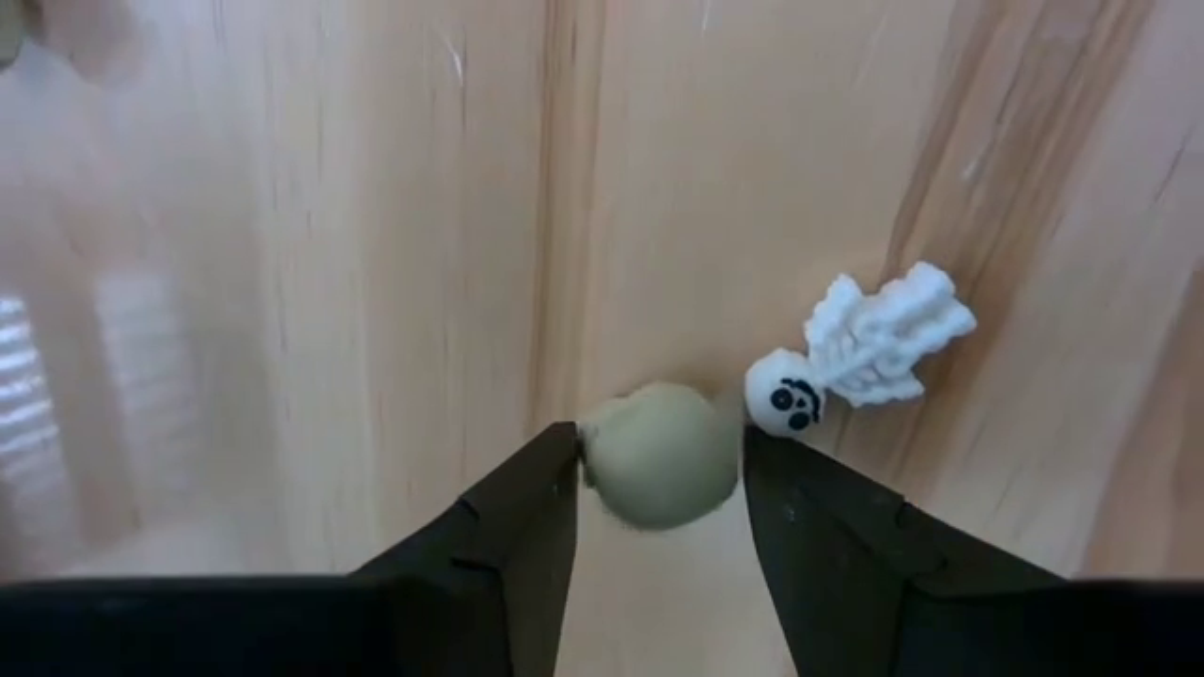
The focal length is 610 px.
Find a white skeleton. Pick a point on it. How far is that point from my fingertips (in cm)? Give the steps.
Where the fingertips would meet: at (664, 450), depth: about 11.0 cm
White skeleton: at (871, 335), depth: about 9.2 cm
Forward = object depth - fingertip depth = 9.2 - 11.0 = -1.8 cm
Right of the fingertips: about 3.0 cm
Down from the fingertips: about -2.0 cm
Straight-line distance = sqrt(forward^2 + right^2 + down^2) = sqrt((-1.8)^2 + 3.0^2 + (-2.0)^2) = 4.0 cm
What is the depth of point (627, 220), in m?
0.098
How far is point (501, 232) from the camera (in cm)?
10.2
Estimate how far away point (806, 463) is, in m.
0.088
